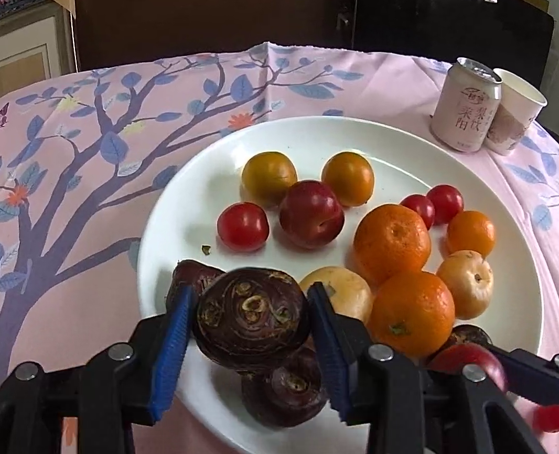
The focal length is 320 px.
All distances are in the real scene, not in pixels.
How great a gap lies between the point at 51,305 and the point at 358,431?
194mm

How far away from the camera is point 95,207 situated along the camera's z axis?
8.51 inches

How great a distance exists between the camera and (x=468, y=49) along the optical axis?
34.06 inches

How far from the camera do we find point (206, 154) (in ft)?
0.698

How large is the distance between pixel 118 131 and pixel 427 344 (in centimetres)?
31.3

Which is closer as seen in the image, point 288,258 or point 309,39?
point 288,258

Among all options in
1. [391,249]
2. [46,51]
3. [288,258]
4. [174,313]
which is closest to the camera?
[174,313]

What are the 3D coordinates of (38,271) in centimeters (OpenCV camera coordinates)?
(-16.6, 3.3, 17.8)

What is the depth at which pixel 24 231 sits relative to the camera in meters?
0.196

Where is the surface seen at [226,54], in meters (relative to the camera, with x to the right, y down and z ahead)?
(-0.070, -0.240, 0.401)

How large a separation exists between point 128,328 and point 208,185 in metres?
0.106

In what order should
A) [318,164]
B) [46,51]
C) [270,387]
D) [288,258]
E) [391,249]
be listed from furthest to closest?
[46,51] > [318,164] > [288,258] > [391,249] > [270,387]

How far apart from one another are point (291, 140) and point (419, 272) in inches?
5.77

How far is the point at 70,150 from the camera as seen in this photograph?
0.256 metres

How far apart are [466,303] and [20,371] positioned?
7.85 inches

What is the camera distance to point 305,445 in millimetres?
120

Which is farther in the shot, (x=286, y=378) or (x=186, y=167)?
(x=186, y=167)

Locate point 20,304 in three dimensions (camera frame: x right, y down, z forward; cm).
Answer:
(-17.1, 5.5, 16.0)

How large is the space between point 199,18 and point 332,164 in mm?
858

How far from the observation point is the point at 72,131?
0.275 metres

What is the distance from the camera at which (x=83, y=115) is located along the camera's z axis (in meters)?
0.295

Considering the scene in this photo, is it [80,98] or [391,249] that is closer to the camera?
[391,249]

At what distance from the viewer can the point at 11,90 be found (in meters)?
0.696
